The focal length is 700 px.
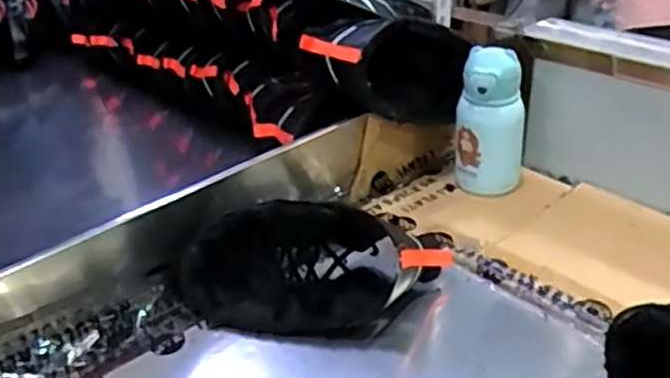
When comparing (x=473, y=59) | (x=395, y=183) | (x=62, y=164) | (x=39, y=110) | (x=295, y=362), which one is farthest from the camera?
(x=39, y=110)

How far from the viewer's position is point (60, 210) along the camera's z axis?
88.2cm

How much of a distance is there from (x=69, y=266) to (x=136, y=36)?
24.14 inches

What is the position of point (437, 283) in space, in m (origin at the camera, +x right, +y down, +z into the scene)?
(0.102, 0.093, 0.687)

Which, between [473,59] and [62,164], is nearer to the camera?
[473,59]

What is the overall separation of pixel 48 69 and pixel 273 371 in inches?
35.08

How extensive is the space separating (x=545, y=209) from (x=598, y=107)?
13.0 cm

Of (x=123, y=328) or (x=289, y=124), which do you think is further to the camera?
(x=289, y=124)

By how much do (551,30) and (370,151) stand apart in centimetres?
25.2

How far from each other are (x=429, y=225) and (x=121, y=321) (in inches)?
13.23

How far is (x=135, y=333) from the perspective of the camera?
2.201 ft

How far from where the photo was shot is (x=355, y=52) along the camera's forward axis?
745mm

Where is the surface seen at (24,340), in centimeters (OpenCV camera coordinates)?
(-27.4, 13.3, 62.1)

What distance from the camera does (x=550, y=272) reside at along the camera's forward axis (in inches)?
27.43

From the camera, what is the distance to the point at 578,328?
624 mm

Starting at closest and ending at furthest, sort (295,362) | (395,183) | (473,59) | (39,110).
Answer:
(295,362) < (473,59) < (395,183) < (39,110)

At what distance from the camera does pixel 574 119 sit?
810 mm

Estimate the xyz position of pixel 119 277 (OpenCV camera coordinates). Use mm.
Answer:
(-203, 83, 662)

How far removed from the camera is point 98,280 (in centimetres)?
64.9

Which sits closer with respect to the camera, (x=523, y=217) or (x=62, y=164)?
(x=523, y=217)

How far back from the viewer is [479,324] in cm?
64.6

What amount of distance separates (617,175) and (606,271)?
16.0 centimetres

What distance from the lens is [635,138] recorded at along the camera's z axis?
0.767 m
